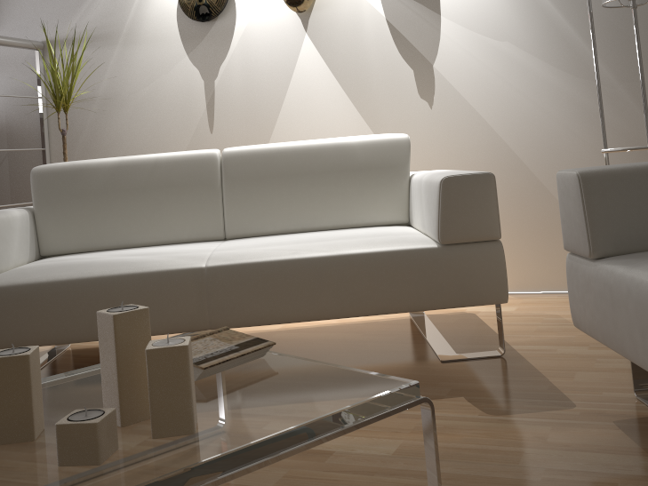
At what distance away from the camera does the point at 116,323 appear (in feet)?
4.28

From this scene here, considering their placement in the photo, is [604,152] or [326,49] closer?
[604,152]

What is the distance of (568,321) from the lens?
114 inches

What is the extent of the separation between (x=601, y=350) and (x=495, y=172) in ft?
3.84

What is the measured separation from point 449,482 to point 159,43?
10.2ft

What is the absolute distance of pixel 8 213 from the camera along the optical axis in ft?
8.90

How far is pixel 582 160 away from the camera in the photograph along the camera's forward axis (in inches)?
130

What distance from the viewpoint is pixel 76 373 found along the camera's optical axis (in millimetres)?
1709

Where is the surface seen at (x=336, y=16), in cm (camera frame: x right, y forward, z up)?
(6, 366, 109)

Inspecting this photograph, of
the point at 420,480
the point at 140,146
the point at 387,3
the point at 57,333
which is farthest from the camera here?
the point at 140,146

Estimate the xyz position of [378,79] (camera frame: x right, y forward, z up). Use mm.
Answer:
(258, 3615, 770)

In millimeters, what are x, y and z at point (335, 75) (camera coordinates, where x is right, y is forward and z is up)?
(57, 3700, 806)

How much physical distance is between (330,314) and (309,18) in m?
1.90

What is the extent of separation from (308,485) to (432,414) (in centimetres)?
36

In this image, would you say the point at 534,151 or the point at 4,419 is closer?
the point at 4,419

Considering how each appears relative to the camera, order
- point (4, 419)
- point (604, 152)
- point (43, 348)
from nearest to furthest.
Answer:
point (4, 419) < point (604, 152) < point (43, 348)

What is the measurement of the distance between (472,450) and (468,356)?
76cm

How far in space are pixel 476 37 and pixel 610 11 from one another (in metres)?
0.57

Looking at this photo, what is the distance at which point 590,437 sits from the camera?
5.89ft

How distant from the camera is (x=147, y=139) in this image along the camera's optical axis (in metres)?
4.19

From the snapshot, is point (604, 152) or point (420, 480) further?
point (604, 152)

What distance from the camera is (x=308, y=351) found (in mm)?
2797

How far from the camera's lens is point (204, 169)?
294 cm
